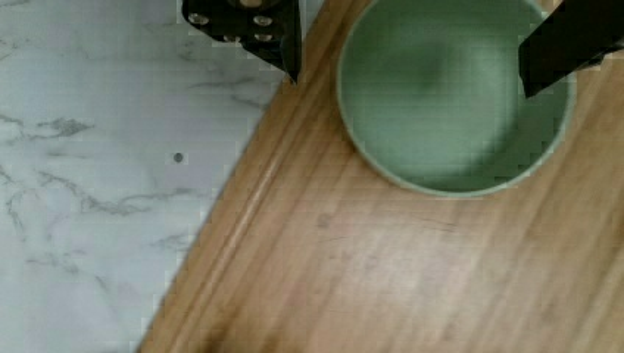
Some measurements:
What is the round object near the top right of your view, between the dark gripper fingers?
A green bowl or dish
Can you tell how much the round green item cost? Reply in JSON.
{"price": null, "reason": "can't tell the price from a photo"}
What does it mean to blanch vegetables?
Boil briefly, then chill in ice water
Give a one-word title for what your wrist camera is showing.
Tabletop
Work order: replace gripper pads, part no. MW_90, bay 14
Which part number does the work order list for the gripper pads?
The work order lists part number MW_90.
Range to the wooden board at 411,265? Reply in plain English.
Maybe 0.27 meters.
